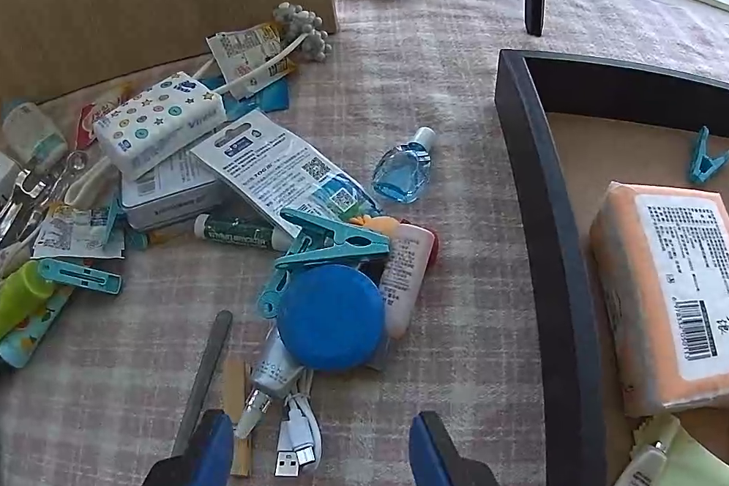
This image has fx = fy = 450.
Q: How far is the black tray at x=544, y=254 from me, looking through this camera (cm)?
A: ~20.4 centimeters.
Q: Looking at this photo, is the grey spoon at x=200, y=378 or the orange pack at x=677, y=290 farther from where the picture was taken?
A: The grey spoon.
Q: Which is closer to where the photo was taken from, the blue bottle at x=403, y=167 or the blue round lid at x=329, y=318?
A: The blue round lid.
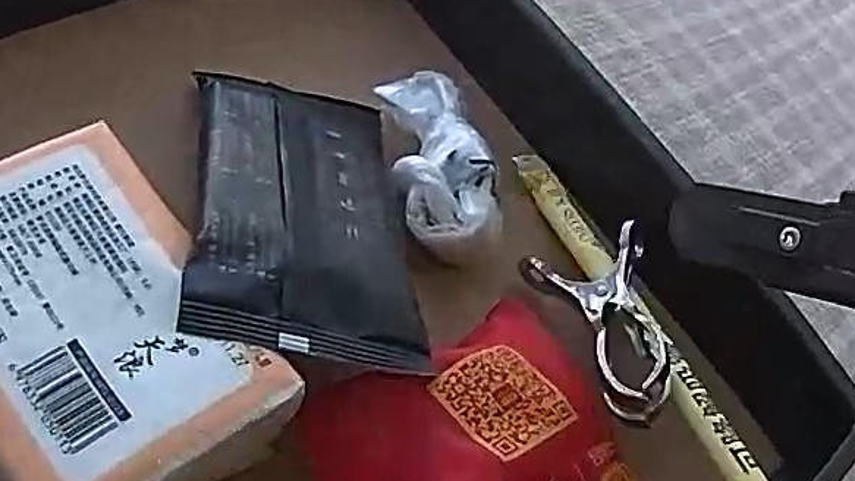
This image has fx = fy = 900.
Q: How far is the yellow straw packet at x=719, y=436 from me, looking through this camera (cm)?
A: ~32.4 centimeters.
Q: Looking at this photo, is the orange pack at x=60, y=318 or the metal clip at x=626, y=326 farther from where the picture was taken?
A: The metal clip.
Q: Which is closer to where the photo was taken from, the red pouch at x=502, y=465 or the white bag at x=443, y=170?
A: The red pouch.
